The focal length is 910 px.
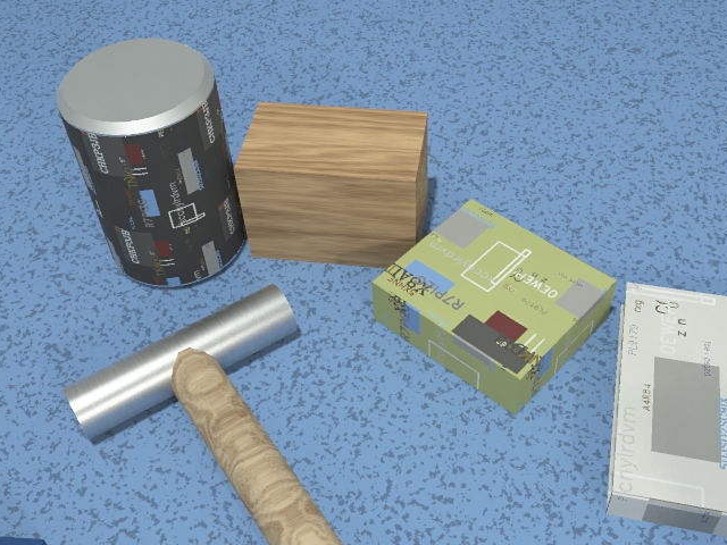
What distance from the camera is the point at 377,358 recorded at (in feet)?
1.460

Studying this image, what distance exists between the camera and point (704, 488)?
1.212ft

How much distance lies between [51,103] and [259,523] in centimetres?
35.3

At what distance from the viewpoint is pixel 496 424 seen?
1.365 ft

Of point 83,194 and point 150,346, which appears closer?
point 150,346

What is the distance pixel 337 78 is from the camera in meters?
0.602

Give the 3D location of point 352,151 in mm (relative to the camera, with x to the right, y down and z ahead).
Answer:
(-5, -60, 453)

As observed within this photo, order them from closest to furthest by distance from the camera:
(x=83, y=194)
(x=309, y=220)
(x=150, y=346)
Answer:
(x=150, y=346) < (x=309, y=220) < (x=83, y=194)

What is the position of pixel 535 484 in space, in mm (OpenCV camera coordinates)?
(75, 92, 395)

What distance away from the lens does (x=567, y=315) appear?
419mm

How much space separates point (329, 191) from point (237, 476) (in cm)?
14.8

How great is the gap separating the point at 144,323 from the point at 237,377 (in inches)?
2.48

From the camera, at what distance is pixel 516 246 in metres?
0.450

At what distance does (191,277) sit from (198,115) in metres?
0.097

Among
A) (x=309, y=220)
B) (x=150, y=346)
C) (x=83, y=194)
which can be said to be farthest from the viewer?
(x=83, y=194)

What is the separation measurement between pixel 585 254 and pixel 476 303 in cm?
9.1

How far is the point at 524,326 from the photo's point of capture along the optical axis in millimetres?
416

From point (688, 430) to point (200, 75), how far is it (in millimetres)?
271

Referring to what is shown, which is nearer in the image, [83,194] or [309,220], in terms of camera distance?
[309,220]

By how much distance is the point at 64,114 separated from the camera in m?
0.414

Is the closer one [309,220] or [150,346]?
[150,346]

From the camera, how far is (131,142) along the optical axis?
40.6 centimetres

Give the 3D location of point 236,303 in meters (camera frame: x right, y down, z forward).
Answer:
(-0.061, 0.015, 0.440)
